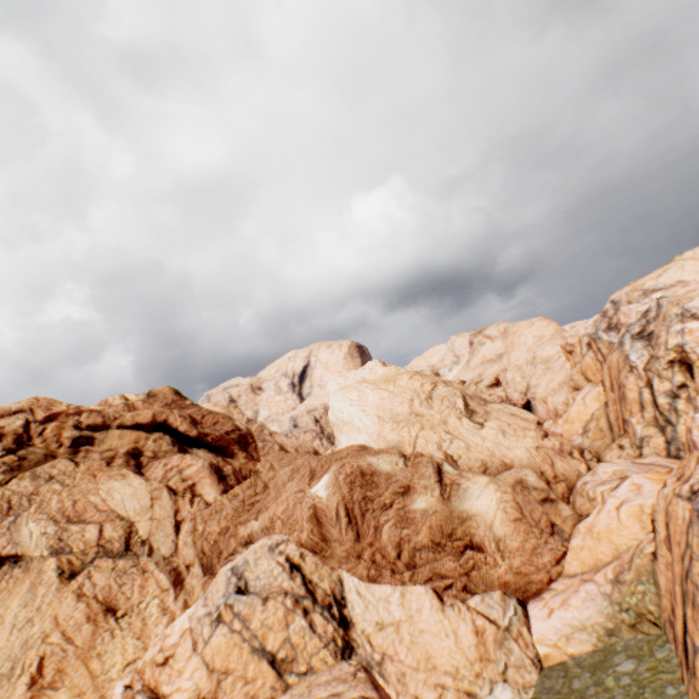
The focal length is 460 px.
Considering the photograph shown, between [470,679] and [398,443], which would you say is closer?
[470,679]

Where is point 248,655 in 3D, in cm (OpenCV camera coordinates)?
(-506, 1544, 2431)

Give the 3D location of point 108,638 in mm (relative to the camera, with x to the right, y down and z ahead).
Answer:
(-13929, 16679, 28009)

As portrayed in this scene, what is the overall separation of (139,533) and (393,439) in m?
20.1

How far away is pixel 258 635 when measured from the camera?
972 inches

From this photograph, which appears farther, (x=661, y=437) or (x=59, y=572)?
(x=661, y=437)

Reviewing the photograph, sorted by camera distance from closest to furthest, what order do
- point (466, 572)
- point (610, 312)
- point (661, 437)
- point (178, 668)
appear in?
point (178, 668) → point (466, 572) → point (661, 437) → point (610, 312)

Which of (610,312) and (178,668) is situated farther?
(610,312)

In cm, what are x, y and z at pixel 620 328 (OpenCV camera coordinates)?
(2972, -227, 4924)

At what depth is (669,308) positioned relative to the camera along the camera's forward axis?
3665 centimetres

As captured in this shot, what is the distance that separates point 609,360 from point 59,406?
53.1m

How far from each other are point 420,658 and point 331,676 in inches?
720

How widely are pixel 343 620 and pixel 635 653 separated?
14.4 metres

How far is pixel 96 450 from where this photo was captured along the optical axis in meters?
39.8

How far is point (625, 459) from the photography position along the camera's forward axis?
39.8m

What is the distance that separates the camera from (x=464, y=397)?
40.2m

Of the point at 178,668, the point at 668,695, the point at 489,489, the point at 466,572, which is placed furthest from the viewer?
the point at 489,489

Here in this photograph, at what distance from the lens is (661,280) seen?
49838mm

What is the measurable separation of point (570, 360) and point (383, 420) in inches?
1530

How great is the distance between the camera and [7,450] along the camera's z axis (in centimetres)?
3536

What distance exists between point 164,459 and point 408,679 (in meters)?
26.5

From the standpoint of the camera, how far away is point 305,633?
81.1ft

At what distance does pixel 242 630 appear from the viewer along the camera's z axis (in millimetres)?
24901
